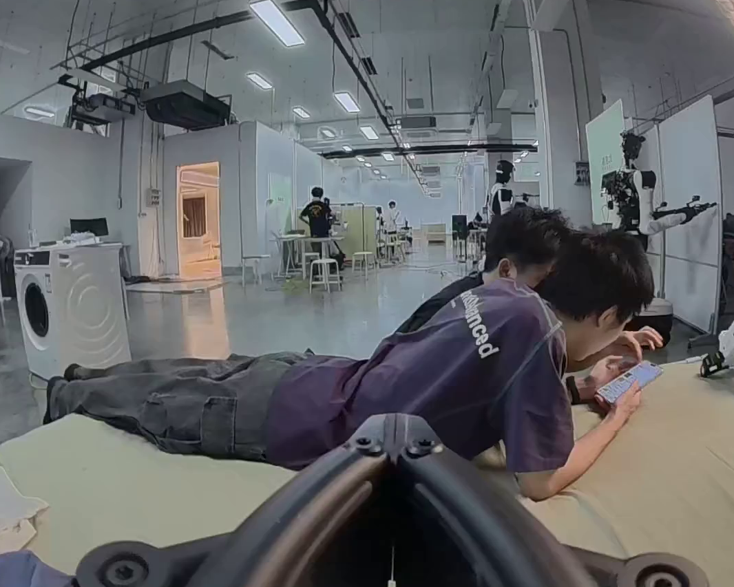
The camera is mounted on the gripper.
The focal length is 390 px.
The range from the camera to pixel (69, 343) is 190.0 cm.
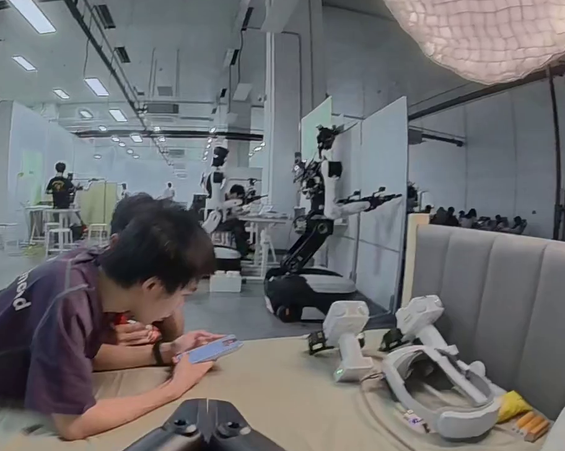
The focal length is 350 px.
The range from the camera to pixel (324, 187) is 268.6 cm.
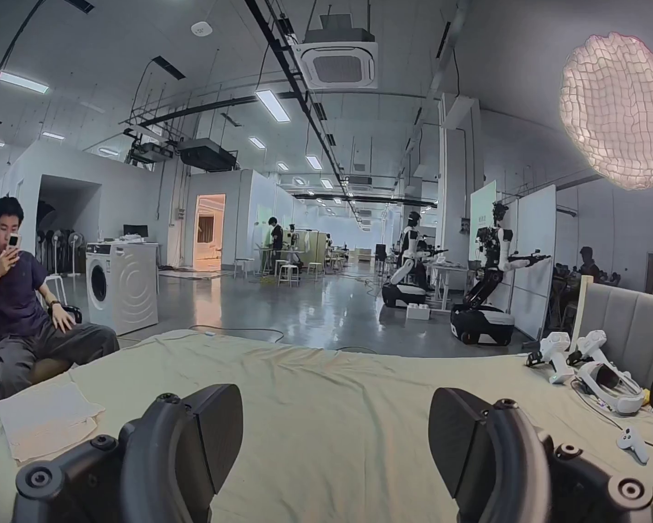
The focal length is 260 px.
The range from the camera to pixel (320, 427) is 50.8 cm.
